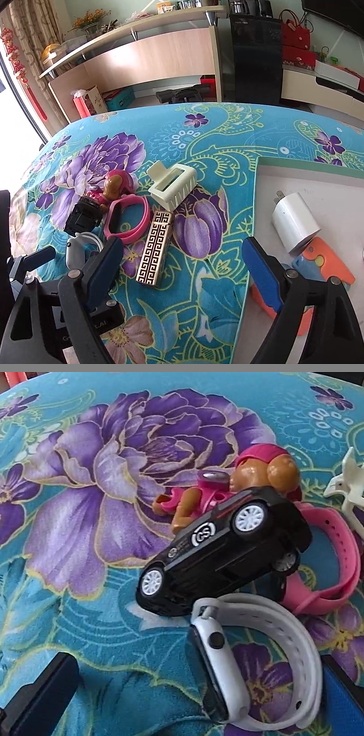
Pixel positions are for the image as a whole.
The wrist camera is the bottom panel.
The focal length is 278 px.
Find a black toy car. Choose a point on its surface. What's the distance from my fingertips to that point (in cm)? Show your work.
Where the fingertips would meet: at (191, 646), depth ≈ 13.1 cm
Black toy car: at (223, 549), depth ≈ 9.5 cm
Ahead = object depth − fingertip depth = 9.5 − 13.1 = -3.6 cm
Right of the fingertips ≈ 1.1 cm
Down from the fingertips ≈ -4.3 cm
Distance = √(ahead² + right² + down²) = √((-3.6)² + 1.1² + (-4.3)²) = 5.7 cm
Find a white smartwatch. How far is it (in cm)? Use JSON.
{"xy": [250, 662], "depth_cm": 11.4}
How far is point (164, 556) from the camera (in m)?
0.107
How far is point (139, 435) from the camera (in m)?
0.193
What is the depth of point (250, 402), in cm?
21.0
